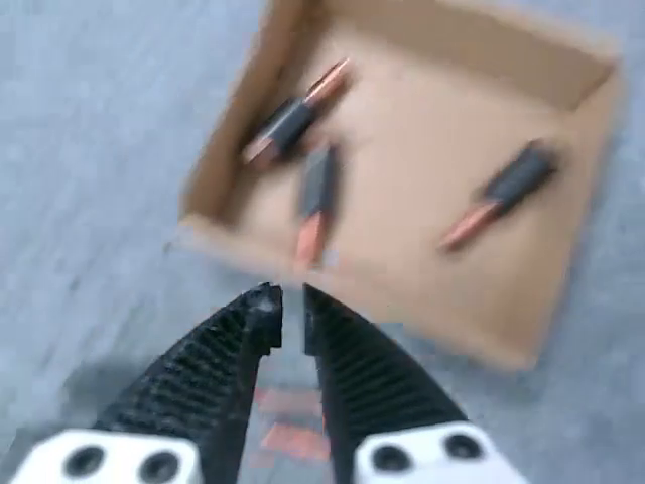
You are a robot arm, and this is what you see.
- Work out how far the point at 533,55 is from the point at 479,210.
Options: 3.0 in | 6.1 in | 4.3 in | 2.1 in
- 3.0 in
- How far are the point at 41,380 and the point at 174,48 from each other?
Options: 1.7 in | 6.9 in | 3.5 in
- 6.9 in
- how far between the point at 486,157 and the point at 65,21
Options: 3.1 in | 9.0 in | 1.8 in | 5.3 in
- 9.0 in
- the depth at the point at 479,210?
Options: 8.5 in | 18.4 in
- 8.5 in
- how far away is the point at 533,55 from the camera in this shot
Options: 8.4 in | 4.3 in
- 8.4 in
